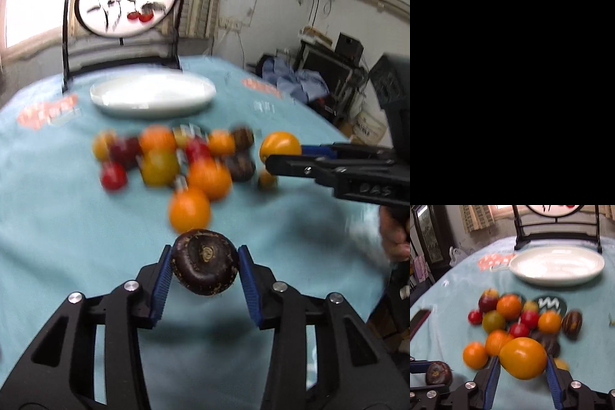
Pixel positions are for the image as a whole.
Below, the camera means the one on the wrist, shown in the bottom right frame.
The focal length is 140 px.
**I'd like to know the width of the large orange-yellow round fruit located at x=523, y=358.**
roughly 3.6 cm

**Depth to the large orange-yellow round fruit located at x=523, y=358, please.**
roughly 10.1 cm

